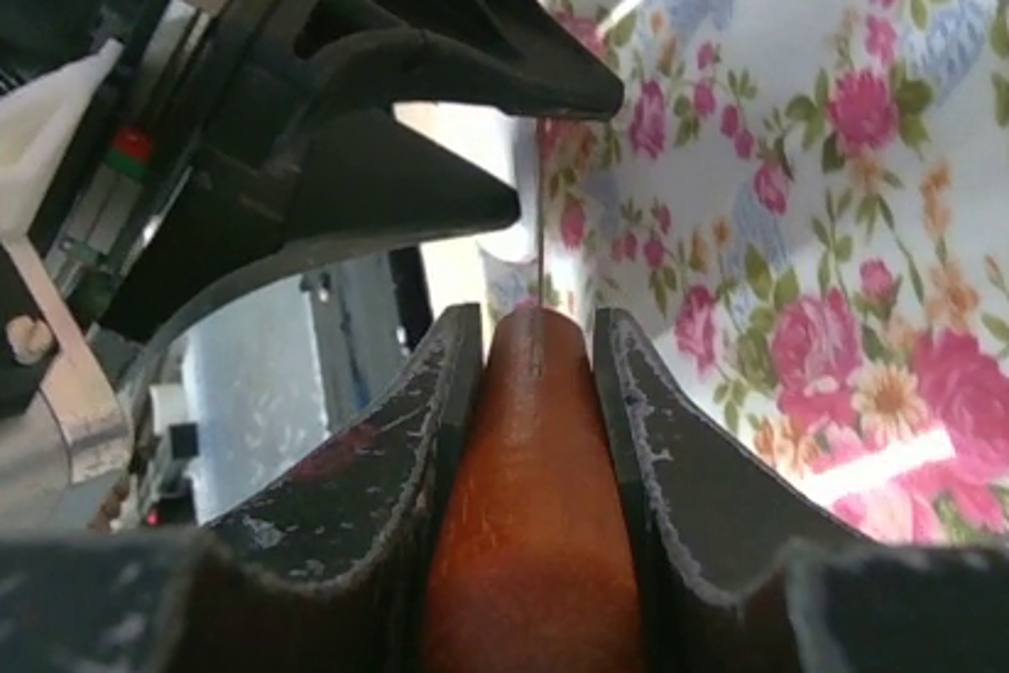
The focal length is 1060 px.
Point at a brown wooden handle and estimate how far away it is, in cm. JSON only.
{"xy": [532, 630], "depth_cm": 7.1}
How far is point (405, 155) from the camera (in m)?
0.27
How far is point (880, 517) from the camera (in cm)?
20.1
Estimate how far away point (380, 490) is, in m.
0.08
